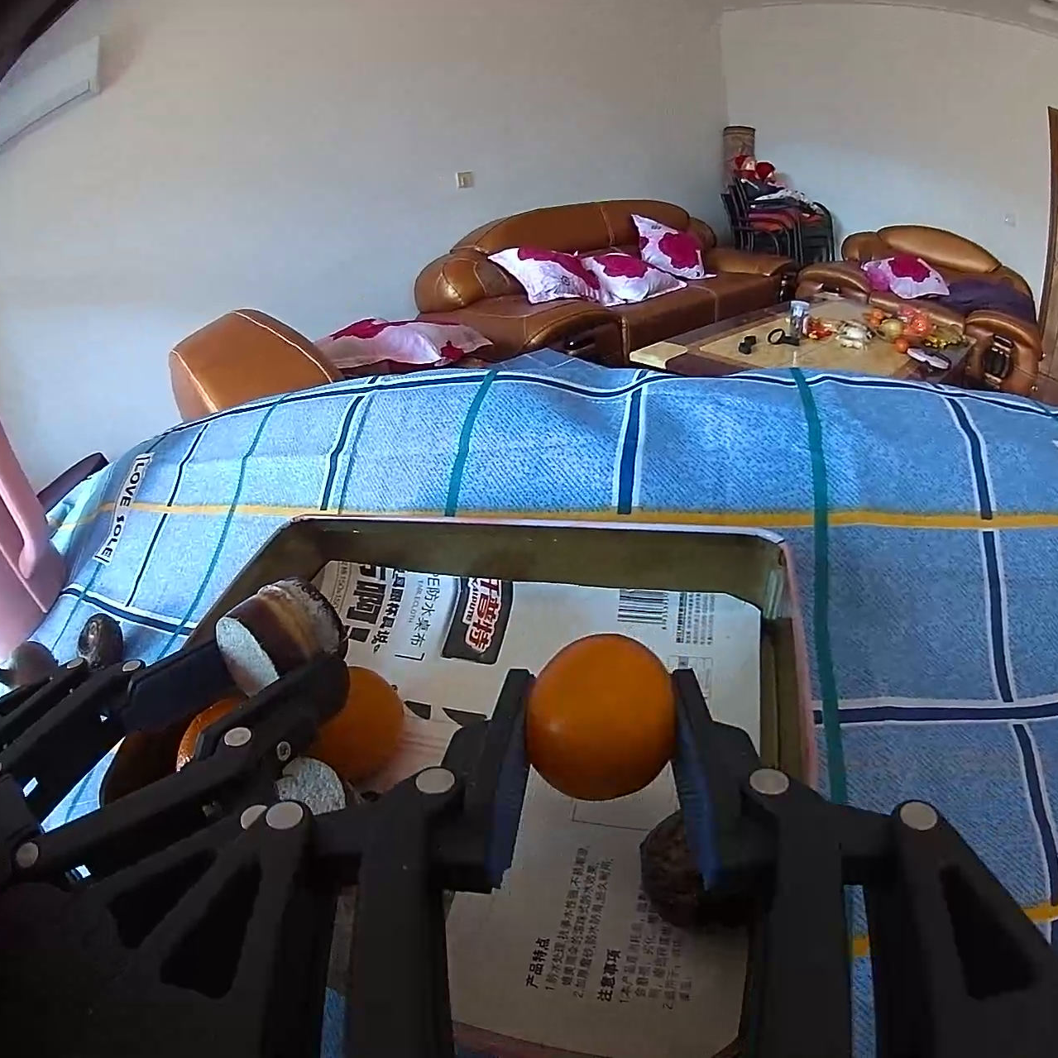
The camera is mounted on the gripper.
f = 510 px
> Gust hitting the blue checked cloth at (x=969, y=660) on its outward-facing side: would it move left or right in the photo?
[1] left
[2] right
1
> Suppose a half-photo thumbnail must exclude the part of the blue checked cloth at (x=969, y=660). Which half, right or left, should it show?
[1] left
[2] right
1
